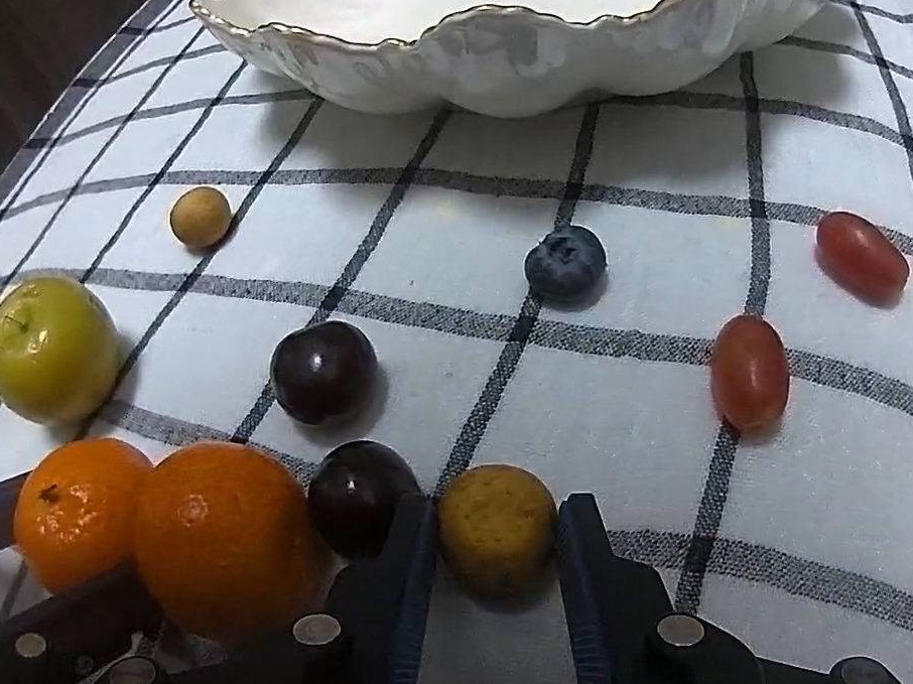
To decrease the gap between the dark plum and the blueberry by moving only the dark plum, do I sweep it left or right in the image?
right

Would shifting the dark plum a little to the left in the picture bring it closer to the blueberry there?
no

